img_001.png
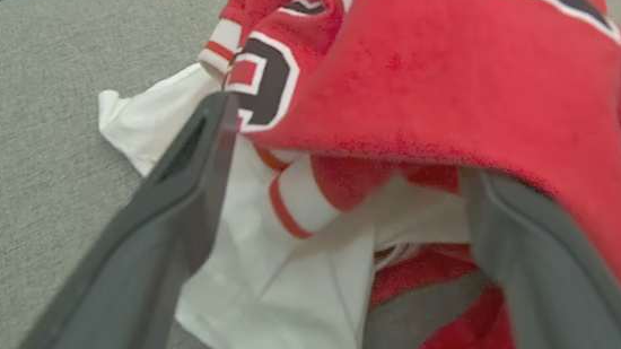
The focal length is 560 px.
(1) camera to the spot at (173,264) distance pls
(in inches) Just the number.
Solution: 3.1
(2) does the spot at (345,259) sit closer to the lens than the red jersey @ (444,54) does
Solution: no
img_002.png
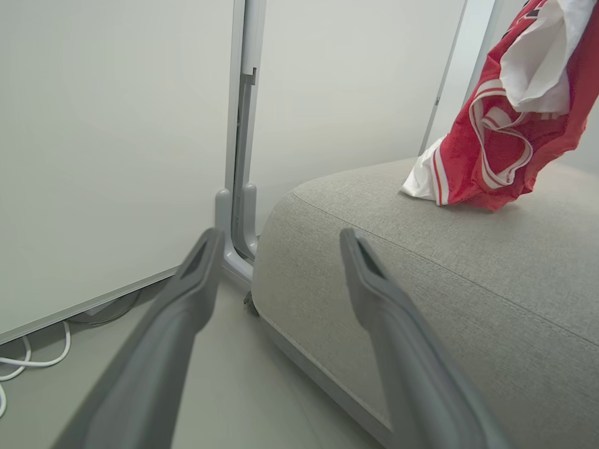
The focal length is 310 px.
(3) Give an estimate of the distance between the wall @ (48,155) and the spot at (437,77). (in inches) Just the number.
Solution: 53.5
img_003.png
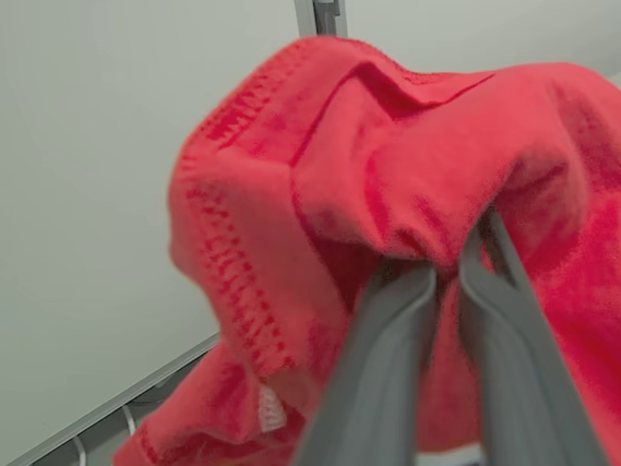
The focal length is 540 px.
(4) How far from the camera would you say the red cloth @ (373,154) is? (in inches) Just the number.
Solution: 3.7
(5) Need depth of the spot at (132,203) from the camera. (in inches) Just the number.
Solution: 26.4
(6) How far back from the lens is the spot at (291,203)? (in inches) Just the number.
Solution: 3.5
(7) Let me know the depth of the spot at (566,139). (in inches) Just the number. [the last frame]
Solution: 4.1
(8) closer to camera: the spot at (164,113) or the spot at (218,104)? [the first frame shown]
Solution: spot at (218,104)
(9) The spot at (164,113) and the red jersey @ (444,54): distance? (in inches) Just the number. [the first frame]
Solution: 5.6
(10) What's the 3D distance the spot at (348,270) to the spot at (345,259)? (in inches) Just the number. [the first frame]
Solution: 0.1
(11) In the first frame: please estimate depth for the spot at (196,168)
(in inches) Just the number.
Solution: 3.4
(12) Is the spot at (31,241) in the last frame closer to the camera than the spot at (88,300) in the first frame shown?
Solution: no
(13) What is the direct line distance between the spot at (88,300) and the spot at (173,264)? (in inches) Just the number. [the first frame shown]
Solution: 0.5
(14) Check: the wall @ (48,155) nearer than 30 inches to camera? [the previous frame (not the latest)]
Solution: yes
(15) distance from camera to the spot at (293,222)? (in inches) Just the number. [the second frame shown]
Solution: 17.5
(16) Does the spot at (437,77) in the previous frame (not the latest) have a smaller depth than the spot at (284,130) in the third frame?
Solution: no
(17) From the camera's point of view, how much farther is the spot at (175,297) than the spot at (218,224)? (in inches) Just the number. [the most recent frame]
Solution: 26.3
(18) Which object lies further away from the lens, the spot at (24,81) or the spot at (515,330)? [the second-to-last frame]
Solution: spot at (24,81)
